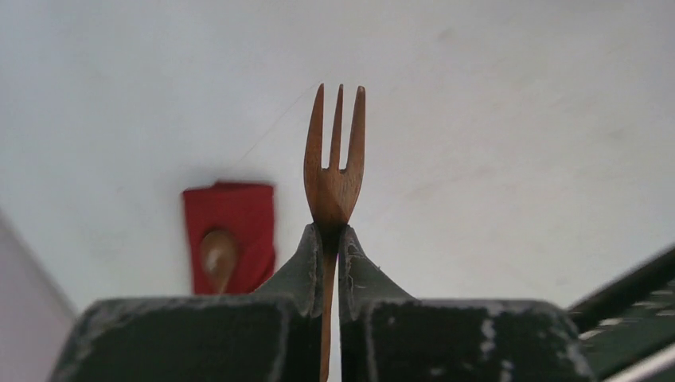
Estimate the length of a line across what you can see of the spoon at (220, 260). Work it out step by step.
Real size ≈ 3.4 cm
Edge pixels: (201, 263), (237, 259)
Size in the image = √((237 − 201)² + (263 − 259)²) = 36 px
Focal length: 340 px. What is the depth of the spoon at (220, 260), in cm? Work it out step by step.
Distance = focal length × real size / size in the image = 340 × 3.4 / 36 = 32.1 cm
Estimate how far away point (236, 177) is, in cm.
34.9
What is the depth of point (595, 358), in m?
0.314
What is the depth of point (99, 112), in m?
0.365
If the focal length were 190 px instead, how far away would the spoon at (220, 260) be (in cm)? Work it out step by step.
Distance = focal length × real size / size in the image = 190 × 3.4 / 36 = 17.9 cm
